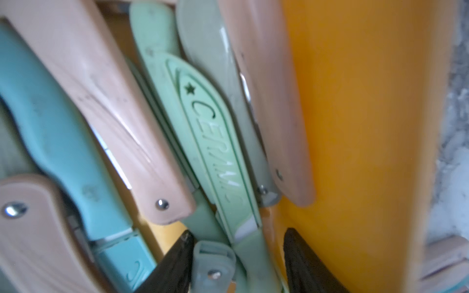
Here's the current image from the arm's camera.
Relative to my fingers, the grey-green handle is on my left.
The sideways and vertical offset from the gripper's axis to the mint-green fruit knife is 0.9 centimeters left and 5.9 centimeters up.
